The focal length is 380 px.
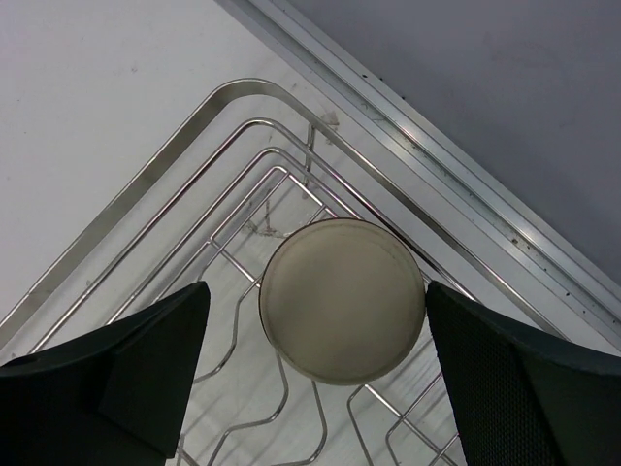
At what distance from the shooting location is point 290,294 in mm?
147

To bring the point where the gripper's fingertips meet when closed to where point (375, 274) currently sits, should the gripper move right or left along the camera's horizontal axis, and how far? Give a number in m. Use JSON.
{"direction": "right", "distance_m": 0.024}

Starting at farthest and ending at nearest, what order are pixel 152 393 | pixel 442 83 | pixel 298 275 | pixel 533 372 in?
pixel 442 83 > pixel 298 275 > pixel 152 393 > pixel 533 372

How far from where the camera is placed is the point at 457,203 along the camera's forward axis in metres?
0.268

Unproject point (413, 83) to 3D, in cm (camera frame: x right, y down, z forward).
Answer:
(6.8, -11.0, 26.9)

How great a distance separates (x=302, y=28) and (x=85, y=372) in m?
0.284

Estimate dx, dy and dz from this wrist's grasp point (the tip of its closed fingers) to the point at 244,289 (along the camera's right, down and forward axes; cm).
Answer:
(-4.9, 1.7, 11.1)

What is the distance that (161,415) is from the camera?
0.104 m

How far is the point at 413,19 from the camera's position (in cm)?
22.0

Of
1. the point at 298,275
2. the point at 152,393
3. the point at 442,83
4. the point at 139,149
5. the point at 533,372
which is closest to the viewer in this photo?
the point at 533,372

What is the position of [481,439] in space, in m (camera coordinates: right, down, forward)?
(0.043, 0.052, 0.099)

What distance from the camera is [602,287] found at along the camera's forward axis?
271mm

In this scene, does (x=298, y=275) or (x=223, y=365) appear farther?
(x=223, y=365)

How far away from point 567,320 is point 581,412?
0.227 metres

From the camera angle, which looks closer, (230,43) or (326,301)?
(326,301)

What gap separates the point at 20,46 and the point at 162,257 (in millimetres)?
191

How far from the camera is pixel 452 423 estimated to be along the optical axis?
0.251 metres

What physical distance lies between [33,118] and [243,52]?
6.30 inches

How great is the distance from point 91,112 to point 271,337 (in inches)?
9.07

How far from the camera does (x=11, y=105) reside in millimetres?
275

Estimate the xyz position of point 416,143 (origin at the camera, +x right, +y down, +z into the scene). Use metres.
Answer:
(0.071, -0.069, 0.276)

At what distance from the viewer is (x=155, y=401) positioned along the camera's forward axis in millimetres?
100

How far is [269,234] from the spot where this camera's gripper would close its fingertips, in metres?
0.118

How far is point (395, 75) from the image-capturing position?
27.7 centimetres

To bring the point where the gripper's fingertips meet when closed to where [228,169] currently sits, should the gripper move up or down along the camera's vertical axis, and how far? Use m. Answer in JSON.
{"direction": "up", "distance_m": 0.066}

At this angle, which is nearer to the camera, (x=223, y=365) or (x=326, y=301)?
(x=326, y=301)

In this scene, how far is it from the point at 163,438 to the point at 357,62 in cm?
27.6
